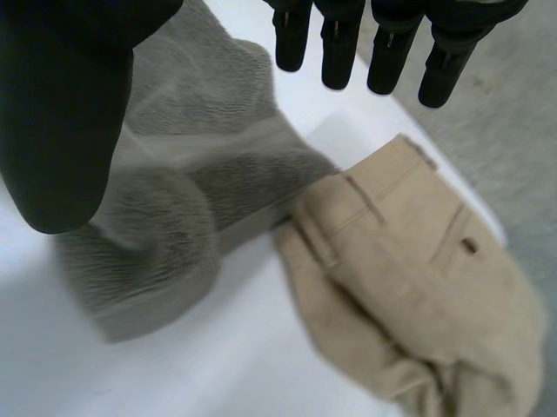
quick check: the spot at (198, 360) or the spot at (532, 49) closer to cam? The spot at (198, 360).
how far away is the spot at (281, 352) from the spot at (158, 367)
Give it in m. 0.083m.
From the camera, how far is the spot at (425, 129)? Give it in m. 0.587m.
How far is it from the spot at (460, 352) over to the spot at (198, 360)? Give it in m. 0.182m.
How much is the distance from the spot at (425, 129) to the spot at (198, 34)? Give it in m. 0.438m.
